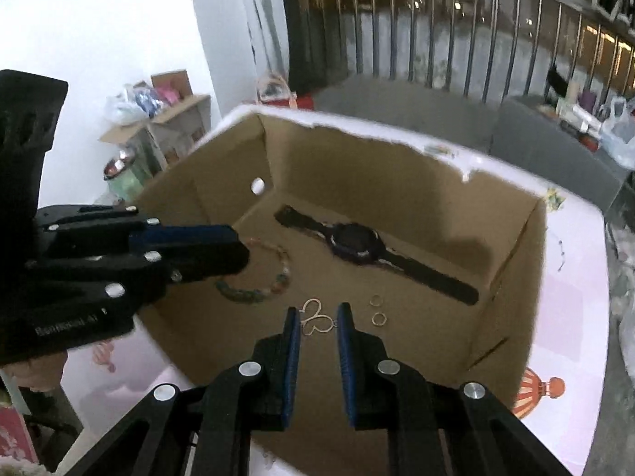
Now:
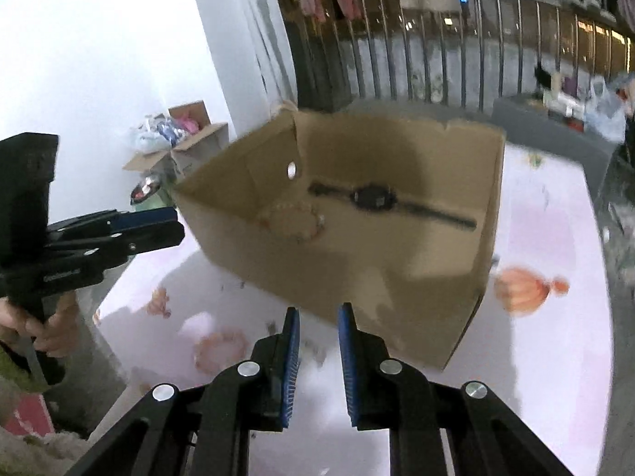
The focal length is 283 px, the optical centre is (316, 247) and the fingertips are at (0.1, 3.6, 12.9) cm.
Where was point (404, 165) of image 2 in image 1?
[400, 205]
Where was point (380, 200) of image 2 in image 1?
[363, 249]
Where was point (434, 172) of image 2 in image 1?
[438, 223]
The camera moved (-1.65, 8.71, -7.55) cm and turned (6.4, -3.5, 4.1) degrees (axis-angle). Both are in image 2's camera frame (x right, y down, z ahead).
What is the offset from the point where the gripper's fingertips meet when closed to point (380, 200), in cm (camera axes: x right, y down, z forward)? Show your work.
Same point in image 1: (363, 249)
Lens distortion: small
With the camera's turn undone = (363, 249) rotated by (-6.4, 3.5, -4.1) degrees = (383, 277)
Disparity in y = 277 − 200 = 77 px
Pixels from centre = 277 − 247 = 30 px
Depth = (focal length × move down − pixels from centre × move ahead) ÷ disparity = (283 × 8.71 − 30 × (-7.55)) ÷ 77 = (2464.93 − (-226.5)) ÷ 77 = 2691.43 ÷ 77 = 35.0 cm
Right of the camera ≈ 8.1 cm
Down from the camera ≈ -6.0 cm
From the fingertips = (right, down, depth) − fingertips = (8.1, -6.0, 35.0) − (0.1, 3.6, 12.9) = (8.0, -9.6, 22.1) cm
Between the fingers? no
